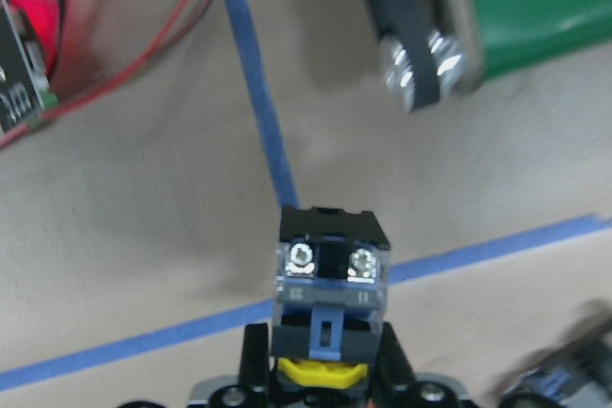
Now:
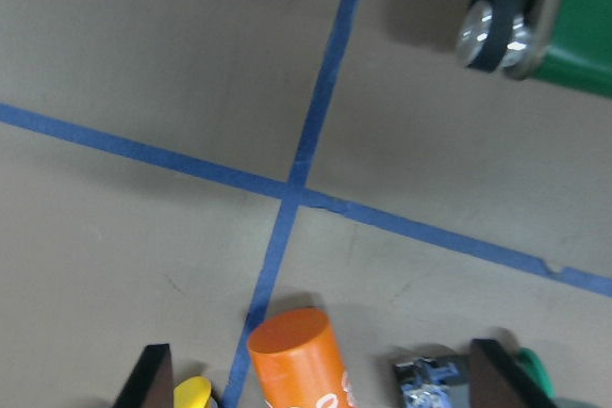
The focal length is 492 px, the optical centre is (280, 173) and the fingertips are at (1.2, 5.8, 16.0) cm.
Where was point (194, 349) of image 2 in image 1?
out of view
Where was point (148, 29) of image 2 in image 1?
[86, 231]
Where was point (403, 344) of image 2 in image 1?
[503, 369]
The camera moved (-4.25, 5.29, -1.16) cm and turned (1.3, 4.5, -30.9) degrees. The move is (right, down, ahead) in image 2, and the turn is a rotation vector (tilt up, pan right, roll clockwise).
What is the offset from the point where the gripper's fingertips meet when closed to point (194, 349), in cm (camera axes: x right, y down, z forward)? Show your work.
Same point in image 1: out of view, so can't triangulate
Depth ≈ 27.4 cm
Right of the camera = (x − centre x) × depth ÷ focal length = (194 − 280) × 27.4 ÷ 492 = -4.8 cm
Down from the camera = (y − centre y) × depth ÷ focal length = (349 − 173) × 27.4 ÷ 492 = 9.8 cm
From the fingertips = (right, down, depth) − fingertips = (-4.8, 9.8, 27.4) − (1.2, 5.8, 16.0) = (-6.0, 4.0, 11.4) cm
Between the fingers? no
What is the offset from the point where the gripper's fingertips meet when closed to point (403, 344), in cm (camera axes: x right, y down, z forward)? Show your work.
Same point in image 1: (503, 369)
Lens distortion: small
Without the rotation = (503, 369) rotated by (-1.3, -4.5, 30.9) degrees = (330, 453)
Shift in y = 453 − 344 = 109 px
Pixels from centre = 453 − 173 = 280 px
Depth = (focal length × move down − pixels from centre × move ahead) ÷ shift = (492 × 5.29 − 280 × (-1.16)) ÷ 109 = (2602.68 − (-324.8)) ÷ 109 = 2927.48 ÷ 109 = 26.9 cm
Right of the camera = (x − centre x) × depth ÷ focal length = (403 − 280) × 26.9 ÷ 492 = 6.7 cm
Down from the camera = (y − centre y) × depth ÷ focal length = (344 − 173) × 26.9 ÷ 492 = 9.3 cm
From the fingertips = (right, down, depth) − fingertips = (6.7, 9.3, 26.9) − (1.2, 5.8, 16.0) = (5.5, 3.5, 10.9) cm
Between the fingers? no
